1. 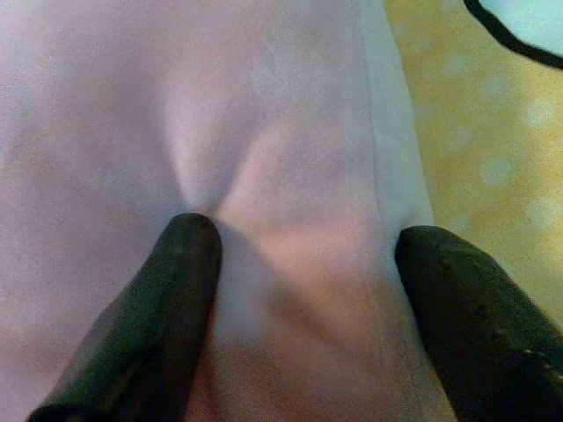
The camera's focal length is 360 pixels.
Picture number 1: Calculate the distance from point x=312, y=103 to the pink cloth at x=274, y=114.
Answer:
1.1 centimeters
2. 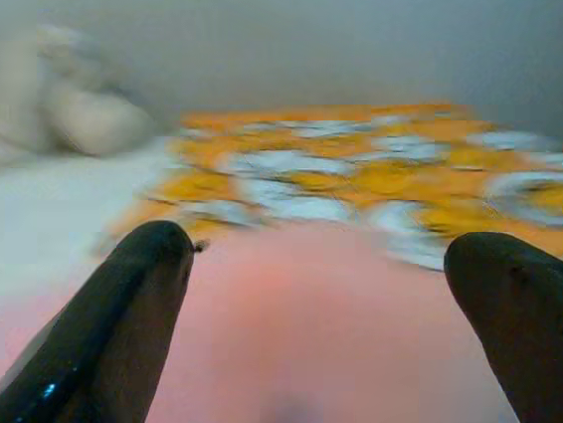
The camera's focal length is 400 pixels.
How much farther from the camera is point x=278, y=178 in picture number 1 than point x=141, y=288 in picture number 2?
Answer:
2.3 centimeters
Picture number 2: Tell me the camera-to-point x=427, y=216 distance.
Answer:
55.5 centimeters
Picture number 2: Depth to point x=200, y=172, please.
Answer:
78.8 centimeters
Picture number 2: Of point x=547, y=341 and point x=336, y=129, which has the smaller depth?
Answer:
point x=547, y=341
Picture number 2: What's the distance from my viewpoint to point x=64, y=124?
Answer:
96.6 centimeters
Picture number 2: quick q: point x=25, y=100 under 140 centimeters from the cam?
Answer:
yes
